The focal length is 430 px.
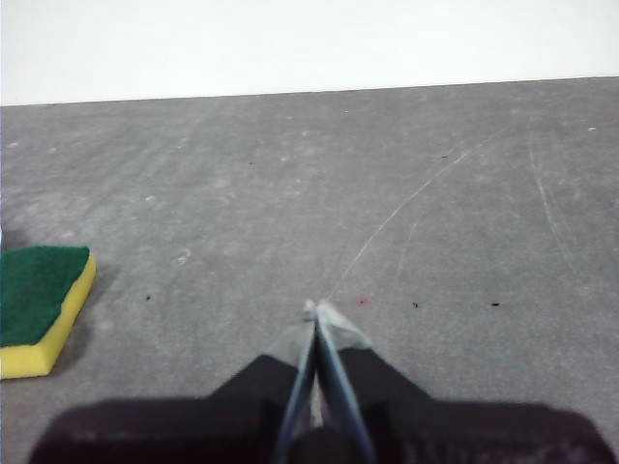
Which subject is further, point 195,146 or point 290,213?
point 195,146

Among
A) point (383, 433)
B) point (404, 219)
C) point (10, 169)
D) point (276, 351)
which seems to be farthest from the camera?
point (10, 169)

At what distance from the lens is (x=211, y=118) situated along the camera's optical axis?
663mm

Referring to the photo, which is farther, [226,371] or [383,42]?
[383,42]

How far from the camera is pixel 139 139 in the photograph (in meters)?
0.60

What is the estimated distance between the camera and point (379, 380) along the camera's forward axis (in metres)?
0.09

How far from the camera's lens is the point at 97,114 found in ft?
2.35

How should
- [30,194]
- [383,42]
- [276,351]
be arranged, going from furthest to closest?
[383,42] → [30,194] → [276,351]

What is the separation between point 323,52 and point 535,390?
619 mm

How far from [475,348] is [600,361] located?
0.224 ft

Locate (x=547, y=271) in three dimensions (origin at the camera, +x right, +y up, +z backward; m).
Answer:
(0.168, -0.029, -0.319)

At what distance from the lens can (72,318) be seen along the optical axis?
0.986ft

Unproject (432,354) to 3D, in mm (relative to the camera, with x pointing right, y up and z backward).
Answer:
(70, -75, -264)

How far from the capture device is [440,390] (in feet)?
0.80

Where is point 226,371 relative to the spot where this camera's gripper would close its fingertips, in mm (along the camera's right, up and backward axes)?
(-54, -59, -130)

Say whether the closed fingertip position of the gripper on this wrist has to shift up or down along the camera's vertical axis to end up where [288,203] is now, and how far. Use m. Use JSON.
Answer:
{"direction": "up", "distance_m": 0.053}

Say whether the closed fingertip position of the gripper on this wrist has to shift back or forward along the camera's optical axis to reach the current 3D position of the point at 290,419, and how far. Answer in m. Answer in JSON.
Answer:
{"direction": "back", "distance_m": 0.049}

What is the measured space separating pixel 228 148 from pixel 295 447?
0.51m

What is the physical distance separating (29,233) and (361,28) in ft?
1.79

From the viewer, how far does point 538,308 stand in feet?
0.95

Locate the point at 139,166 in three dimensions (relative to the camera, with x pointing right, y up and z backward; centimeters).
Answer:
(-21.3, 7.7, -52.6)

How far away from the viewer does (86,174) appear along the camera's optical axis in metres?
0.52

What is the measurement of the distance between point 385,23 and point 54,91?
0.59 m

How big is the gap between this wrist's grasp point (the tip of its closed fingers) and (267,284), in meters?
0.20

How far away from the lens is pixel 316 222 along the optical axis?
0.40 metres

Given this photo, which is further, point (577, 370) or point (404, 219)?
point (404, 219)

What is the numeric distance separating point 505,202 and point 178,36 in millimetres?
591
